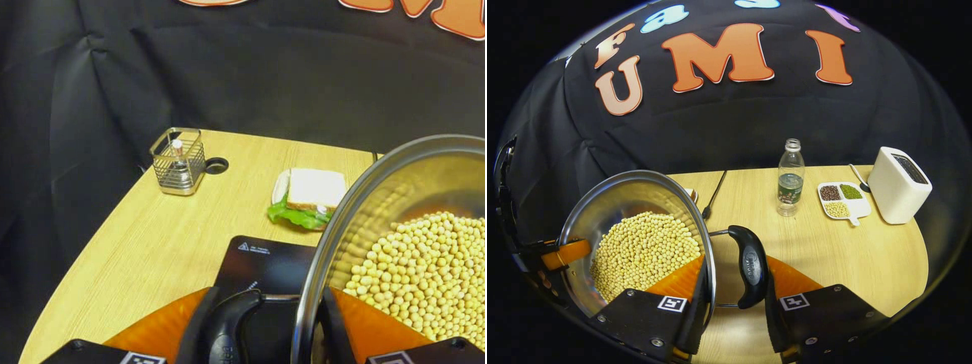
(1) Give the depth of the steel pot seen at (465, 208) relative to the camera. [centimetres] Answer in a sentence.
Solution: It's roughly 18.2 cm from the lens.
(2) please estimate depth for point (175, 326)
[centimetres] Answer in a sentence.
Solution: It's roughly 10.0 cm from the lens.
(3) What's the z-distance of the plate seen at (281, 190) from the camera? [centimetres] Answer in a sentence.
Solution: It's 44.9 cm away.
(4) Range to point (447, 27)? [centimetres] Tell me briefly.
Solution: Roughly 33.4 cm.
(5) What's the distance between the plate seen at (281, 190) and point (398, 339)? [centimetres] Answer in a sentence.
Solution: It's about 38.0 cm.
